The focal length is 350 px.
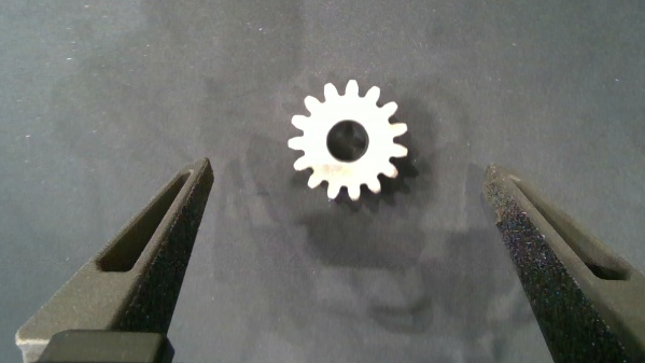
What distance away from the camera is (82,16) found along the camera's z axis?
0.491 feet

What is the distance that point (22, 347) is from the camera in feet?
0.200

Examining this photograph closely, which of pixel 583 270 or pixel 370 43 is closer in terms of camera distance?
pixel 583 270

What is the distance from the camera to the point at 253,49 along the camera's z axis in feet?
0.486

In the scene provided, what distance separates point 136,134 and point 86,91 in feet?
0.096

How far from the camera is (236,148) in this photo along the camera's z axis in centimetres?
15.3

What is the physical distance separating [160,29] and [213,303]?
125mm

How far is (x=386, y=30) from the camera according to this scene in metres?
0.145

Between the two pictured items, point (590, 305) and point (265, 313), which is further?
point (265, 313)

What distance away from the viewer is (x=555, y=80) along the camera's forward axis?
0.145m

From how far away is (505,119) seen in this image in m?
0.148

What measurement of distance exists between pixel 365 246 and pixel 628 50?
134 mm

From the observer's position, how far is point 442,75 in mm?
146

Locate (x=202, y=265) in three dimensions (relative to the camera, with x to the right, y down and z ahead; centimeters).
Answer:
(-5.5, 3.9, 16.1)

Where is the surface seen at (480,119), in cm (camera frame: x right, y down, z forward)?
(6.7, -2.6, 14.8)

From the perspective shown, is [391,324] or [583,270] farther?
[391,324]

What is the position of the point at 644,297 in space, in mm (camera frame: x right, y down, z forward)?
(67, 24, 73)

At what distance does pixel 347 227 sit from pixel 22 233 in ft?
0.504

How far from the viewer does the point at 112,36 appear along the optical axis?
150 millimetres

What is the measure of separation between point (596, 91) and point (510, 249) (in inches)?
3.52

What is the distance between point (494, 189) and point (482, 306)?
0.067m
